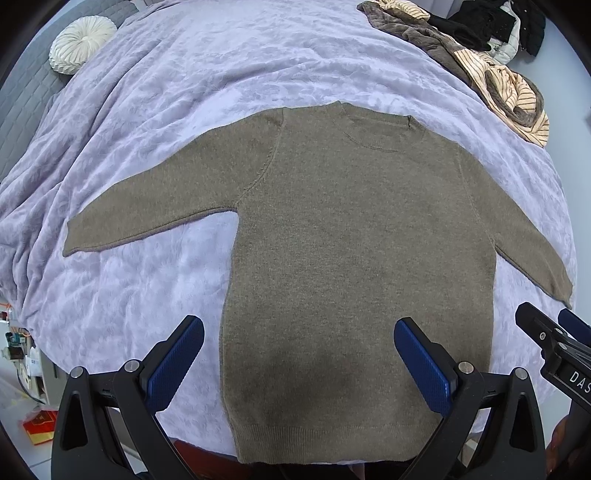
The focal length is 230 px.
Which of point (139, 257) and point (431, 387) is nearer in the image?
point (431, 387)

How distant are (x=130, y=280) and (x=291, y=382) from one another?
0.272m

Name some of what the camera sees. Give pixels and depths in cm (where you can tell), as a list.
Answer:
- small brown knit sweater [354, 236]: 28.9 cm
- lilac blanket [236, 66]: 35.6 cm
- round white cushion [82, 44]

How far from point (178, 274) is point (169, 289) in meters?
0.026

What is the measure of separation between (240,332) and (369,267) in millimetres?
178

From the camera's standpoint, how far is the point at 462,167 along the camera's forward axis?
0.320 meters

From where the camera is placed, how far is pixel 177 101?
0.355m

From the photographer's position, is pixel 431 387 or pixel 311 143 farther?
pixel 311 143

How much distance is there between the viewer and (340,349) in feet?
0.822

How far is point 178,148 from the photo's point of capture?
32.2cm

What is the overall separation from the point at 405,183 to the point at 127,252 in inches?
17.41

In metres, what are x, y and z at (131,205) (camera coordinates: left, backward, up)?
(0.272, -0.297, 0.076)

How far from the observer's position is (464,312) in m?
0.258

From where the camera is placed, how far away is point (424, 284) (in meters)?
0.271

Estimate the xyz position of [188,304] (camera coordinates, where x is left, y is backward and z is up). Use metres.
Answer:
(0.142, -0.271, -0.069)

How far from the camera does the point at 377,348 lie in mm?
249

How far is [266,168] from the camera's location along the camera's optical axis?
1.013 feet

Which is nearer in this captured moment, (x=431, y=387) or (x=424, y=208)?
(x=431, y=387)
